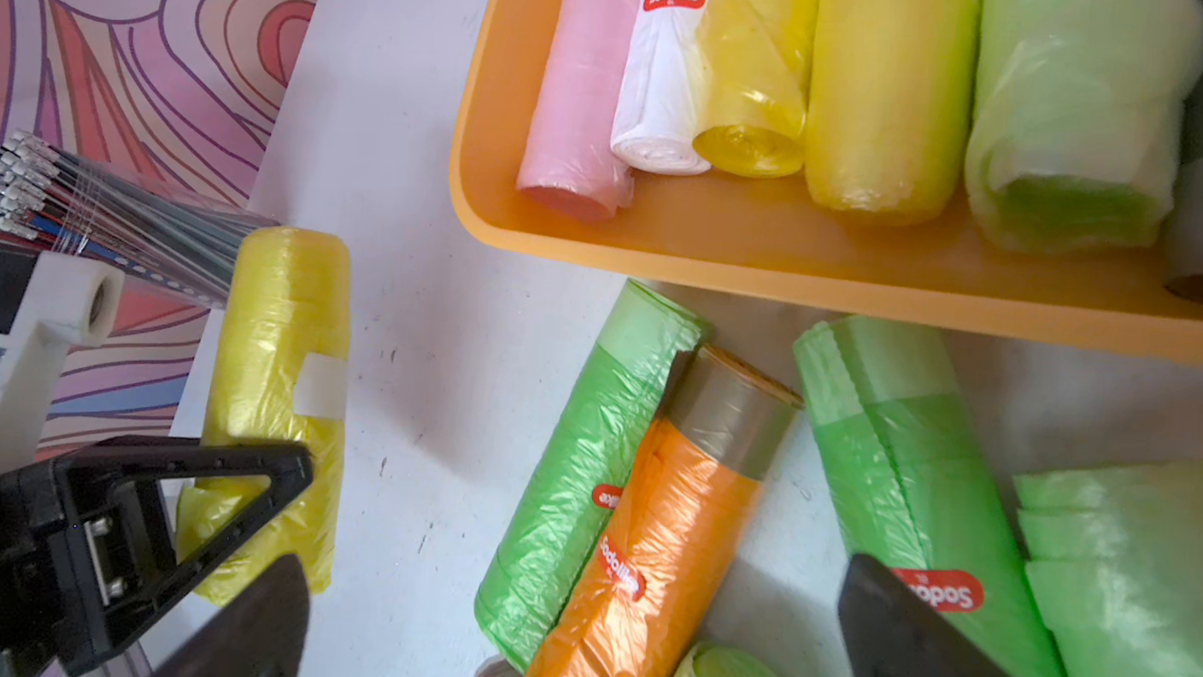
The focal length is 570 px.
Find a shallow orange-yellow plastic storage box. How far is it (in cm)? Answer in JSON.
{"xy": [728, 233], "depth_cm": 25.5}
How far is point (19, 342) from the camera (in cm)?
21.2
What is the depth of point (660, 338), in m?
0.229
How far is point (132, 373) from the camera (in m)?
0.580
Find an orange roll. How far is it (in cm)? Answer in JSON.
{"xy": [619, 639], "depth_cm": 20.5}
